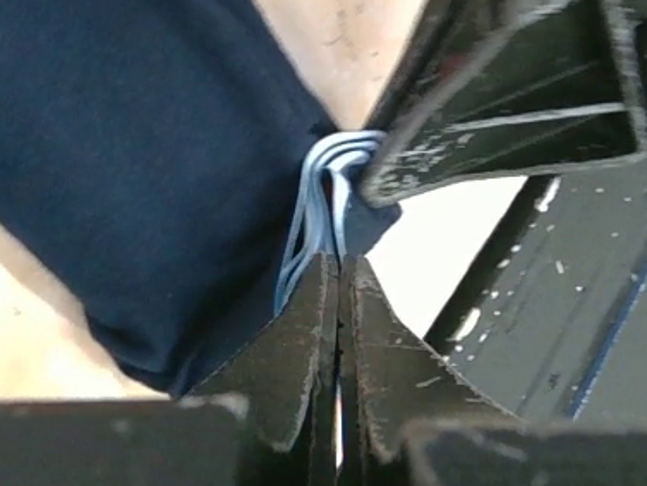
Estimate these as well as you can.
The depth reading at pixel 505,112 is 19 centimeters.
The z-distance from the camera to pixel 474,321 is 27 centimeters.
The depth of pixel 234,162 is 21 centimeters.
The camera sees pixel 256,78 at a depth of 21 centimeters.
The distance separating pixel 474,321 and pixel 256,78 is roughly 12 centimeters.
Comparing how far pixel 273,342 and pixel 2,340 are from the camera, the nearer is pixel 273,342.
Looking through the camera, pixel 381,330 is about 10 centimeters away.
